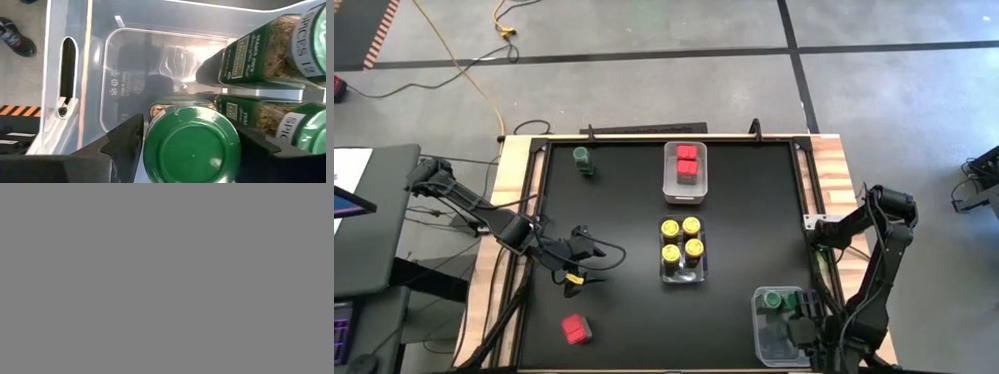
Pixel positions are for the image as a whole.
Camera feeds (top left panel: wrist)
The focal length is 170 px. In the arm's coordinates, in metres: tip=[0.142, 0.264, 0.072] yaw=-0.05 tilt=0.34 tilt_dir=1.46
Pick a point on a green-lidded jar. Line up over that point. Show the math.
Green-lidded jar: pixel (191, 145)
Where the gripper would land: (180, 120)
Error right in the image ≈ 0.001 m
Error up in the image ≈ -0.003 m
Image right, in the arm's axes = (cos(yaw), sin(yaw)) = (cos(-0.05), sin(-0.05)) = (0.999, -0.050)
Image up, in the arm's axes = (-sin(yaw), cos(yaw)) = (0.050, 0.999)
Move = error right * image right + error up * image up = 0.001 * (0.999, -0.050) + (-0.003) * (0.050, 0.999) = (0.001, -0.003) m
Target = tip + move = (0.142, 0.264) + (0.001, -0.003) = (0.143, 0.261) m
Distance to move = sqrt(0.001^2 + (-0.003)^2) = 0.003 m
Already lined up (within 0.02 m)? 0.003 < 0.02, so yes
